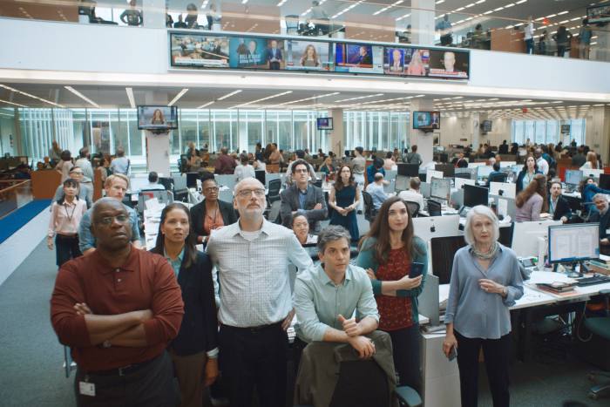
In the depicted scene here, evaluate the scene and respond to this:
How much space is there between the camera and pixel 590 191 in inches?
333

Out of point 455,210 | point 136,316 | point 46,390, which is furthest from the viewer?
point 455,210

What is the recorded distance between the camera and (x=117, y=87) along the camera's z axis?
12.4 meters

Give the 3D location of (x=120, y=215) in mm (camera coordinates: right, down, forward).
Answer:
(-803, 53, 2123)

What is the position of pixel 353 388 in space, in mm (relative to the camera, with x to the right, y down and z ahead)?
(238, 907, 2393)

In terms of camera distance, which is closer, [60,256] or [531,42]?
[60,256]

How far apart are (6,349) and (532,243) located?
5485 millimetres

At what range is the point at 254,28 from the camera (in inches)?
475

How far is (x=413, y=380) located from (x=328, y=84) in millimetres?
11427

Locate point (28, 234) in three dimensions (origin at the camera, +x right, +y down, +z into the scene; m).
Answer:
(-5.71, 0.65, 10.05)

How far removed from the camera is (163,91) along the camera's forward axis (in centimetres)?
1338

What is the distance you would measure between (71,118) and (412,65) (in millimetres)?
17267

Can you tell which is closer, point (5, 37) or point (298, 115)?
point (5, 37)

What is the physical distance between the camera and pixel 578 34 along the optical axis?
16609mm

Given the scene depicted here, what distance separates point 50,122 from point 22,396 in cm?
2114

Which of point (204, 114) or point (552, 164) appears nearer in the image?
point (552, 164)

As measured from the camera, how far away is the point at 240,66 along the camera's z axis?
468 inches

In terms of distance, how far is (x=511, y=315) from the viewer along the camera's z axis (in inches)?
188

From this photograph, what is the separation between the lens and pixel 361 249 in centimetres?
331

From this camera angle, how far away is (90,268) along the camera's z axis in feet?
6.81

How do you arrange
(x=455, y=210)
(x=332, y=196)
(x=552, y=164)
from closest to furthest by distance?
(x=332, y=196) < (x=455, y=210) < (x=552, y=164)

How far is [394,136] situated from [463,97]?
599 inches

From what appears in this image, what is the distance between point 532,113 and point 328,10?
70.4ft
